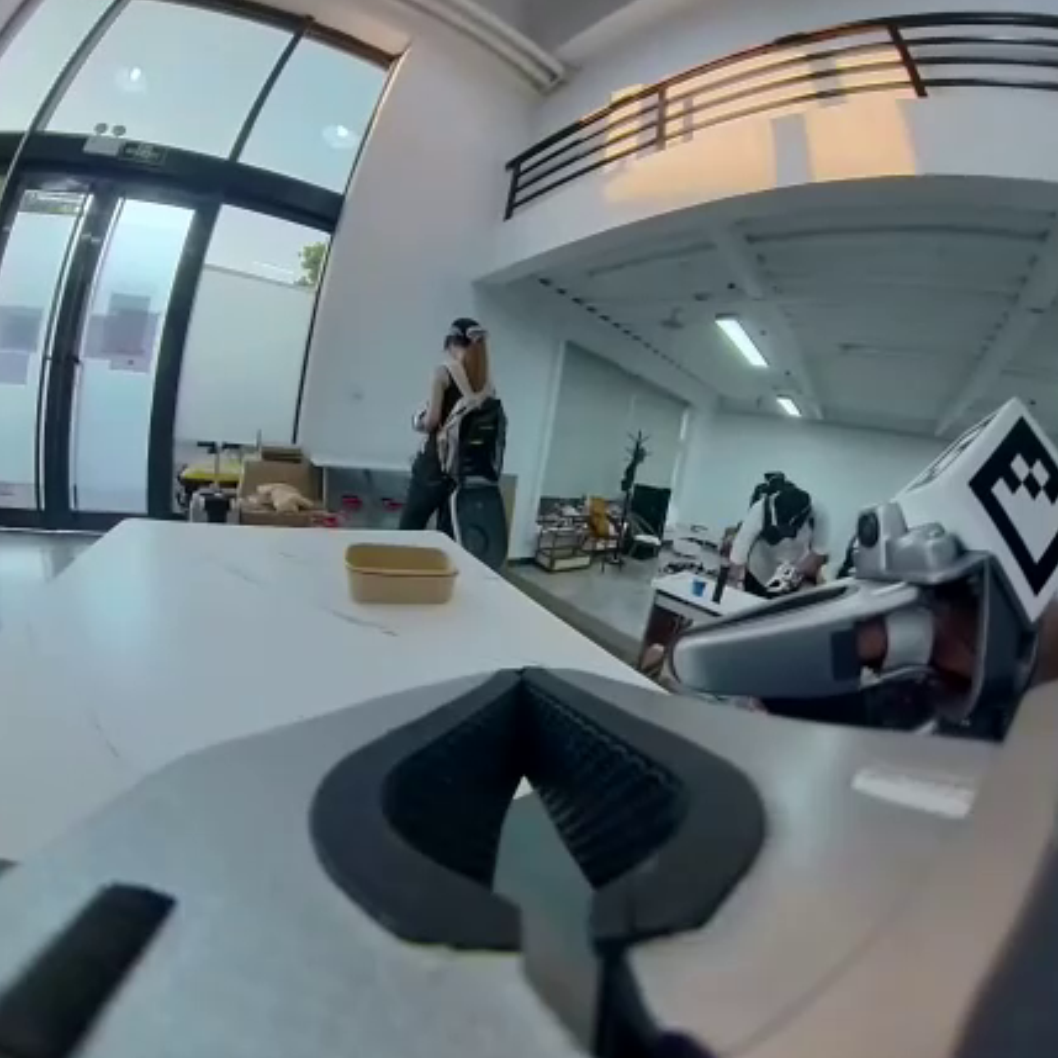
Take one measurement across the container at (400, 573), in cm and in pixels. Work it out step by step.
True size ≈ 15.5 cm
Edge pixels: (345, 572), (456, 577)
Size in pixels = √((456 - 345)² + (577 - 572)²) = 111 px
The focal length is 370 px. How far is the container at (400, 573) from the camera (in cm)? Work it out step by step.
Distance from the camera = focal length × true size / size in pixels = 370 × 15.5 / 111 = 51.7 cm
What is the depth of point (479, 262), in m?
3.03
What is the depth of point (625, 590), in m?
3.88
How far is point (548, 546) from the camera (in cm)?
415.7
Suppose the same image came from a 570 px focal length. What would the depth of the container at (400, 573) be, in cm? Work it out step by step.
Distance from the camera = focal length × true size / size in pixels = 570 × 15.5 / 111 = 79.6 cm
